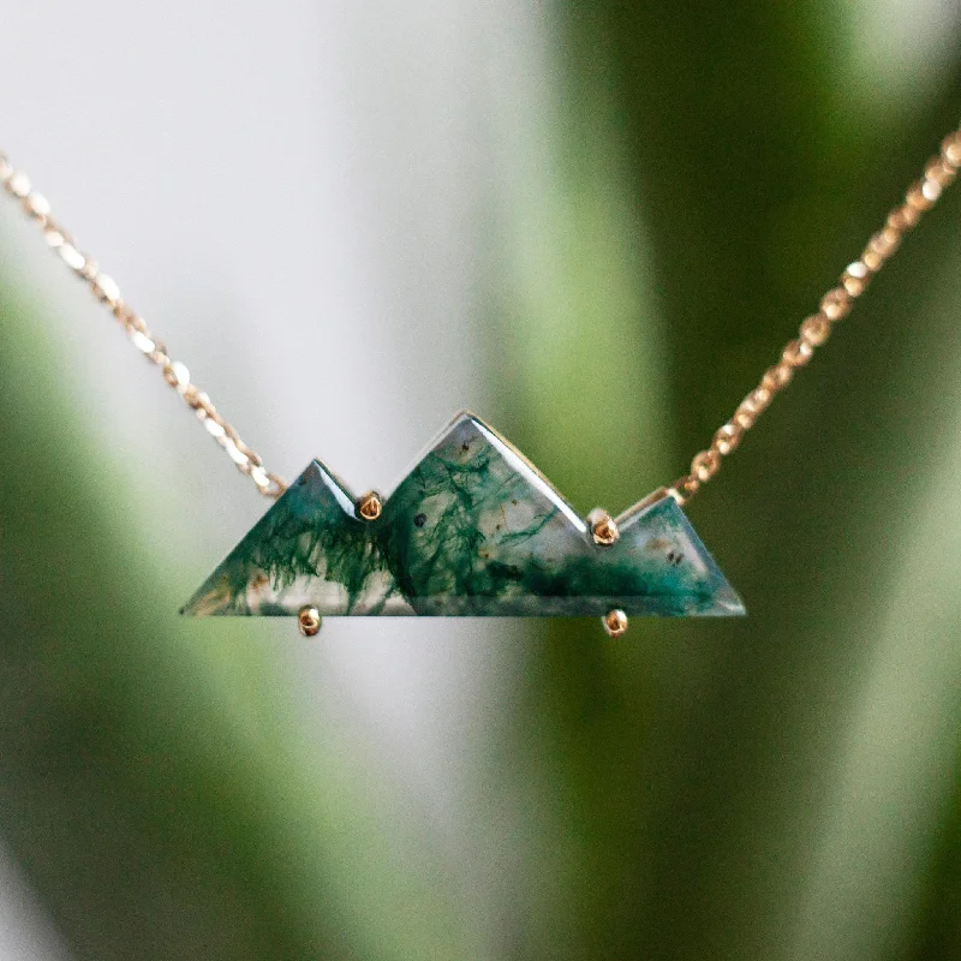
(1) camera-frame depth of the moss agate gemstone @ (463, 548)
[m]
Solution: approx. 0.073 m
